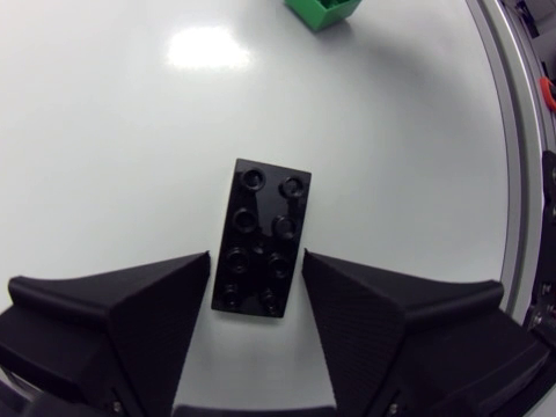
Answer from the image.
> What's the length of the vector from the black two-by-four brick at (265,236) to the spot at pixel (256,48)? [m]
Just about 0.097 m.
> Camera-to-black two-by-four brick at (265,236) range? [m]
It's about 0.130 m away.
> How far does the camera sit from the spot at pixel (229,46)? [m]
Roughly 0.114 m from the viewpoint.
> What's the distance from my viewpoint to the spot at pixel (297,111)? [m]
Roughly 0.122 m.
> What is the distance between the spot at pixel (181,251) and the spot at pixel (229,46), measured point to point? [m]
Around 0.104 m, point to point.
> Please report the distance between the lens and the spot at pixel (37,131). [m]
It's 0.095 m away.
